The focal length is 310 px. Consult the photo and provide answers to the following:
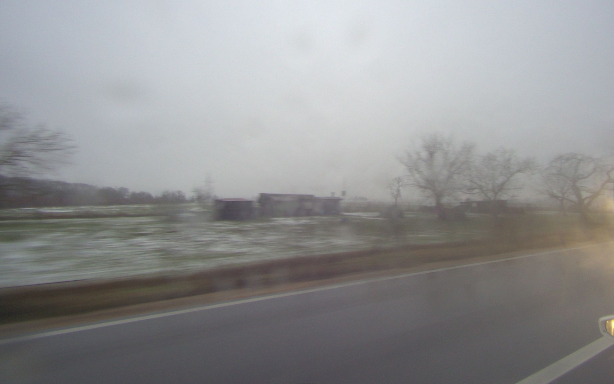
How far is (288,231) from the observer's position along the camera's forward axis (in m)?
22.4

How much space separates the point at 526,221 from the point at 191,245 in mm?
17991

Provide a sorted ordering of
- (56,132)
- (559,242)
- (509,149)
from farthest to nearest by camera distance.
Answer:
(509,149) → (56,132) → (559,242)

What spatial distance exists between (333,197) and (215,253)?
3370 centimetres

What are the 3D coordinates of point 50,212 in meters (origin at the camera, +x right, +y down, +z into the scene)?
(-29.94, 2.02, 36.37)

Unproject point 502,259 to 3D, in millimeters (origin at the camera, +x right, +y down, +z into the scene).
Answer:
(5075, 1644, 8261)

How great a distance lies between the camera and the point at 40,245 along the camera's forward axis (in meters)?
15.8

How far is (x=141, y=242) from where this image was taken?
17306 millimetres

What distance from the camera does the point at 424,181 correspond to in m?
37.2

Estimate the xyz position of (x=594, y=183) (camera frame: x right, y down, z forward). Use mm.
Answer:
(31242, -1110, 34422)

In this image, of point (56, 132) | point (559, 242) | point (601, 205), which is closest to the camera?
point (559, 242)

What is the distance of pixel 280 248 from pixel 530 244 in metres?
9.95

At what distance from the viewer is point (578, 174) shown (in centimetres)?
3587

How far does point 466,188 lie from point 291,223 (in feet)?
63.3

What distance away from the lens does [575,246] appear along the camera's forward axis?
36.0 feet

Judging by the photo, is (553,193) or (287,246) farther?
(553,193)

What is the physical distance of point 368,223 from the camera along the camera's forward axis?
29.9 m

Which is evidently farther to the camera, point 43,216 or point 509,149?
point 509,149

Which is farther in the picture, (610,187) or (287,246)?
(610,187)

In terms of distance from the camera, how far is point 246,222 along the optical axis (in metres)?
29.1

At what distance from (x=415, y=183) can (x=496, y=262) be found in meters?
30.5

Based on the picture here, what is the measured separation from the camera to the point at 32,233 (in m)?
20.3

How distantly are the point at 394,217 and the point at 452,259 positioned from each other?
3.89 meters
